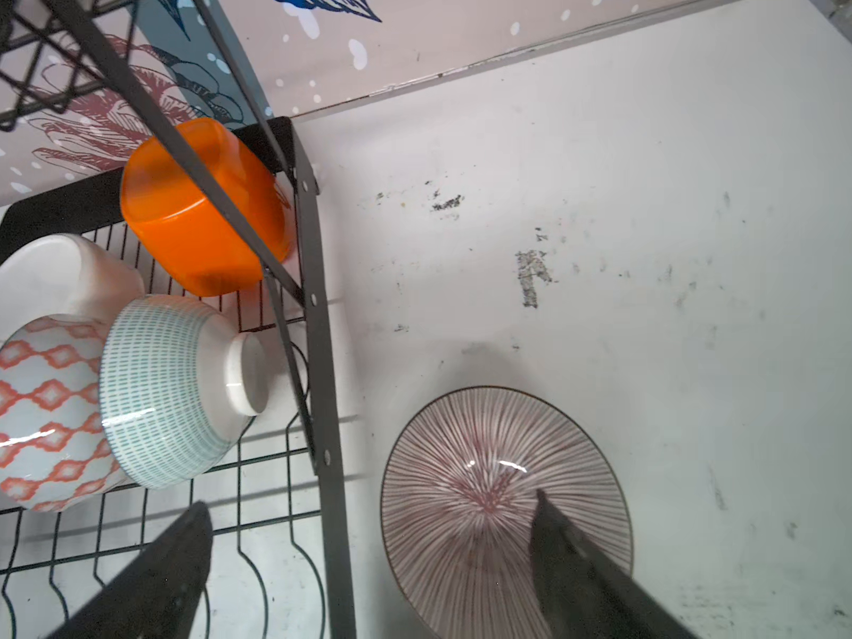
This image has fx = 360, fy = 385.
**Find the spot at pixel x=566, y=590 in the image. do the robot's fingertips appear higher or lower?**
higher

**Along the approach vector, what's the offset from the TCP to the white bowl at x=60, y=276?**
about 19.6 cm

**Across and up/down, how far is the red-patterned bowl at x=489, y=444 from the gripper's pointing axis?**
7.2 cm right / 7.4 cm down

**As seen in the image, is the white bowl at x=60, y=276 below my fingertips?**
no

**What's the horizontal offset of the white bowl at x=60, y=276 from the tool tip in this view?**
23.4 cm left

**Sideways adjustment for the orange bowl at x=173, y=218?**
12.7 cm left

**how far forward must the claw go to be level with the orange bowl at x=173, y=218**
about 17.6 cm

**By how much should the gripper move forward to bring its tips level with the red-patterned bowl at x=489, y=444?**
about 9.6 cm

